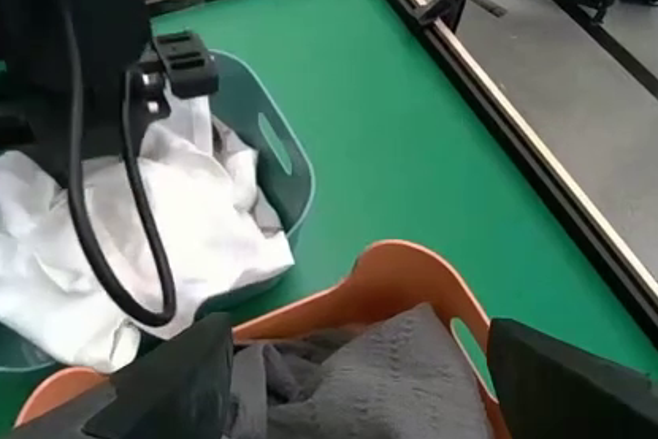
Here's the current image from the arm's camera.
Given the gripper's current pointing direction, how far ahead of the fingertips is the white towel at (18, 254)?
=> 216 millimeters from the fingertips.
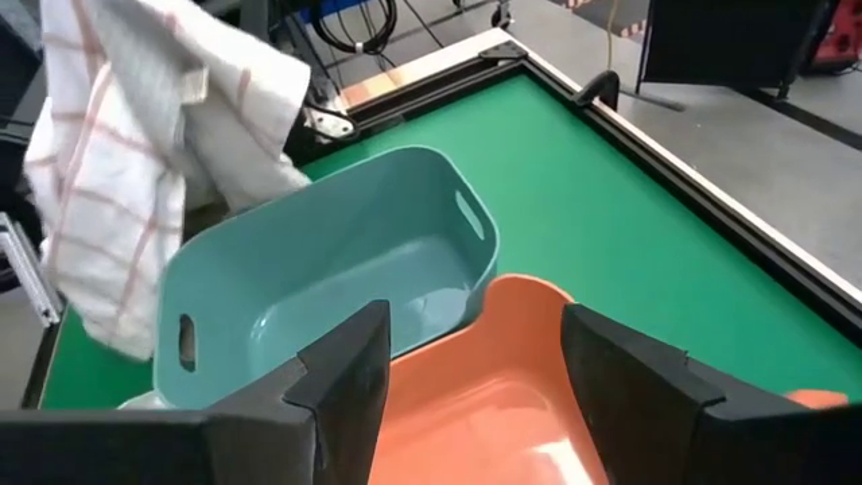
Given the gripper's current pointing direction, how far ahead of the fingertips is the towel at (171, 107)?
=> 286 millimeters from the fingertips.
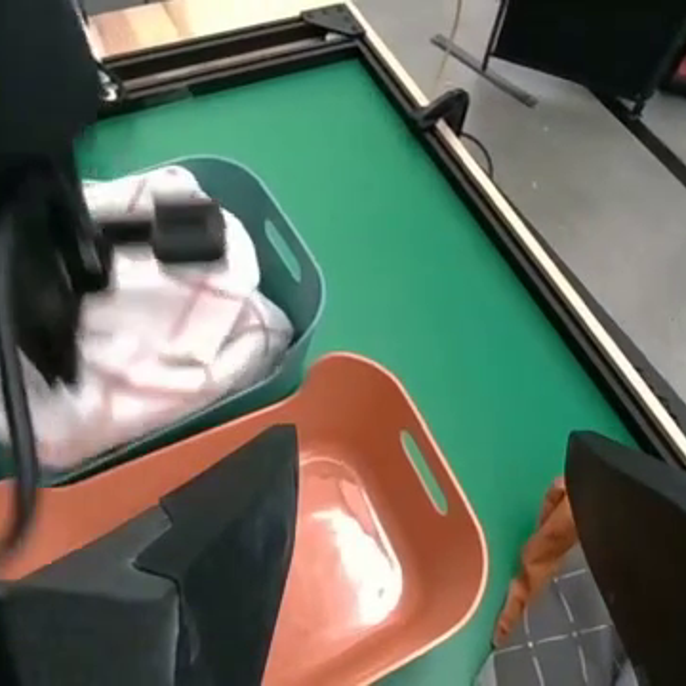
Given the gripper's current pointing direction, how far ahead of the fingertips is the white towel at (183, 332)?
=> 302 millimeters from the fingertips.
